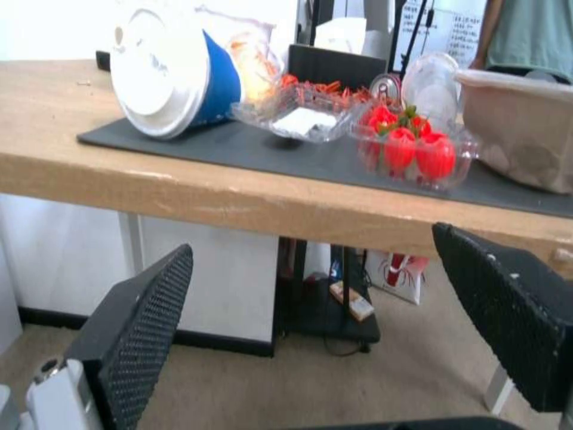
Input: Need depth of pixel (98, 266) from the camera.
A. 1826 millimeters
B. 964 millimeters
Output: B. 964 millimeters
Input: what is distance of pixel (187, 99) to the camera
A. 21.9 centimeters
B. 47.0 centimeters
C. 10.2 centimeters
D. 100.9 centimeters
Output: A. 21.9 centimeters
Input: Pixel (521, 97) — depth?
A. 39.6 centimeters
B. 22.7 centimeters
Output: B. 22.7 centimeters
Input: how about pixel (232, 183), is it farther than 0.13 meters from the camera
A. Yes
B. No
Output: A. Yes
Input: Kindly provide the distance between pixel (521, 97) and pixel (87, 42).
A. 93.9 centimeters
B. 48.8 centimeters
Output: A. 93.9 centimeters
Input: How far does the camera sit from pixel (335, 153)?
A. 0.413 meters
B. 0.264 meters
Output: B. 0.264 meters
